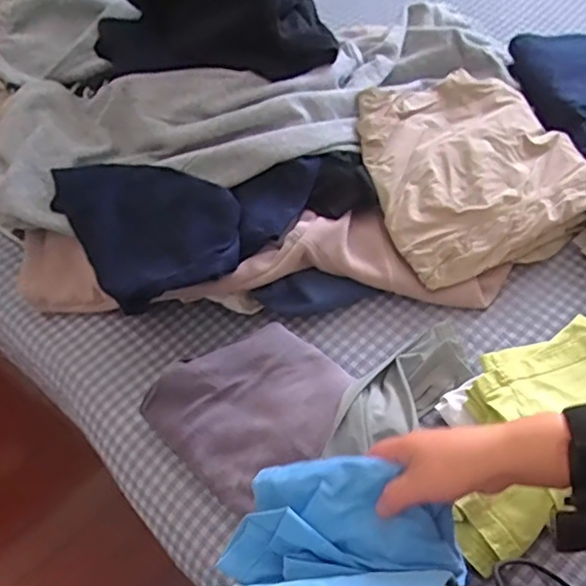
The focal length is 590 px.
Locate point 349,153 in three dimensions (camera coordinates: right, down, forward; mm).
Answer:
(74, -165, 766)

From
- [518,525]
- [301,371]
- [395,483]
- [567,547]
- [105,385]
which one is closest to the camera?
[567,547]

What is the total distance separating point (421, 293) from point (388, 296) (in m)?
0.04

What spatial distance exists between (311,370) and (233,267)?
142 millimetres

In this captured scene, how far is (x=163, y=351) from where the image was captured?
0.75 m

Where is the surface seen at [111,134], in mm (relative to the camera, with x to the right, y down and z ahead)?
(-222, -191, 844)

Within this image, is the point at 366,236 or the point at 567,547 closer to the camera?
the point at 567,547

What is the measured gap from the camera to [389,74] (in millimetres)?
881

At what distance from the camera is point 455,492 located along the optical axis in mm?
395

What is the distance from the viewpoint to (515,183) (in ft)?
2.41

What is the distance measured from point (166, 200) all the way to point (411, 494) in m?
0.47

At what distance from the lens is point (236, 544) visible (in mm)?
484

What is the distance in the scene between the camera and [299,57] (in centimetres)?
78.1

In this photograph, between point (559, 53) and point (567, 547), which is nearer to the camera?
point (567, 547)

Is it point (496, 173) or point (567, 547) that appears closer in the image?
point (567, 547)

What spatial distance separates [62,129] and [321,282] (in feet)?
1.22

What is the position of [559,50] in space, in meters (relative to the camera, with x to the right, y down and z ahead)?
(0.383, -0.340, 0.866)

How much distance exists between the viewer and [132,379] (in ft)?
2.39

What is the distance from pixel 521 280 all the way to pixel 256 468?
1.300ft

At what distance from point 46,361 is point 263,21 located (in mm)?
480

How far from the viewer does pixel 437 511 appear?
41.7cm

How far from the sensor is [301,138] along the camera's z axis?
0.75m

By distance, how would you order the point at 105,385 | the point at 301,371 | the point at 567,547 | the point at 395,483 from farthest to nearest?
the point at 105,385
the point at 301,371
the point at 395,483
the point at 567,547
